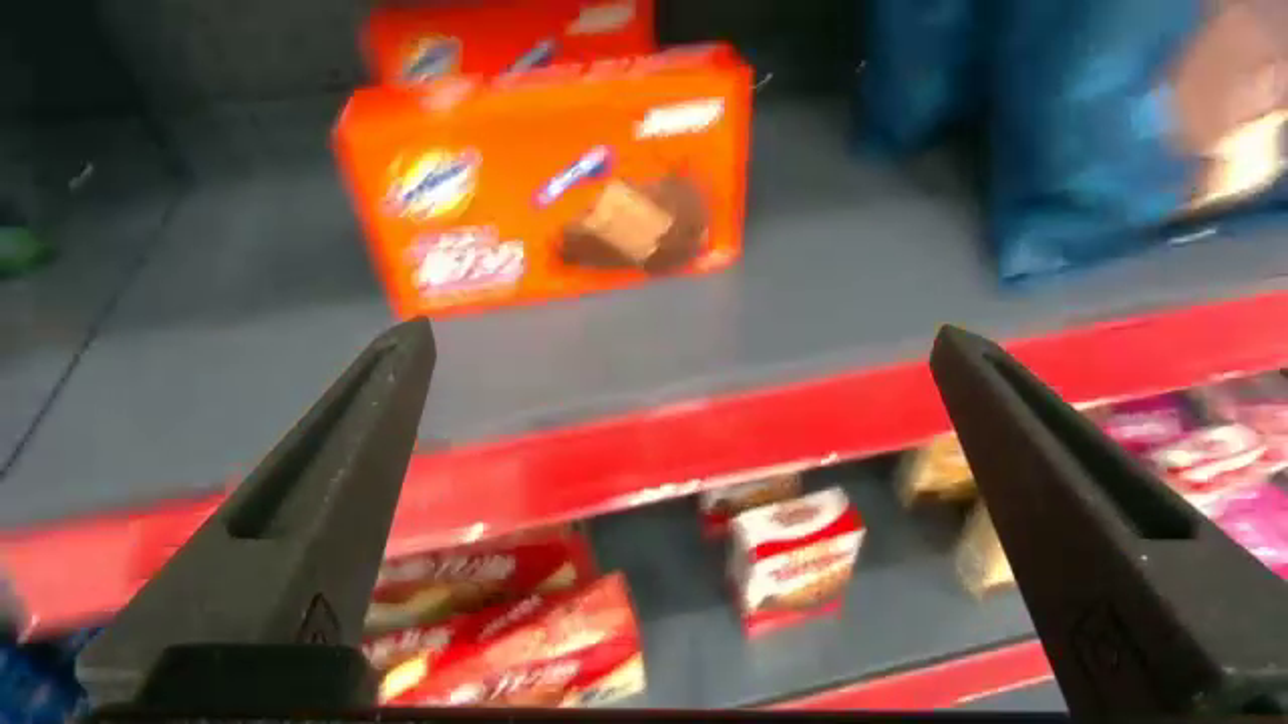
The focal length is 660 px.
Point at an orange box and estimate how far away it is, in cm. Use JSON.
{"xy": [548, 182], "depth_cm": 30.1}
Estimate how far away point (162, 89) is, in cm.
44.2
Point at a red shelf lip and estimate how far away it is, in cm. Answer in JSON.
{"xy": [556, 475], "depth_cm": 28.5}
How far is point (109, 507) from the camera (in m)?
0.264
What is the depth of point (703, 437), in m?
0.292
